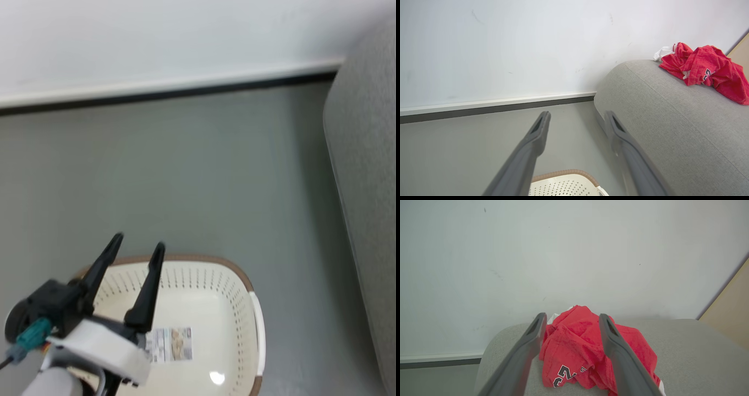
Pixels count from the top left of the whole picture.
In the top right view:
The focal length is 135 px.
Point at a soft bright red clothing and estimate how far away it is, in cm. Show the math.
Location: (708, 65)
Edges: (704, 84), (716, 48)
Span in pixels = √((716 - 704)² + (84 - 48)²) = 38 px
Real span ≈ 11.2 cm
Distance from the camera = focal length · real span / span in pixels = 135 · 11.2 / 38 = 39.8 cm
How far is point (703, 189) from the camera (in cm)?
28.3
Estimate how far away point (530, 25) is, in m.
0.414
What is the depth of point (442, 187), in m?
0.365
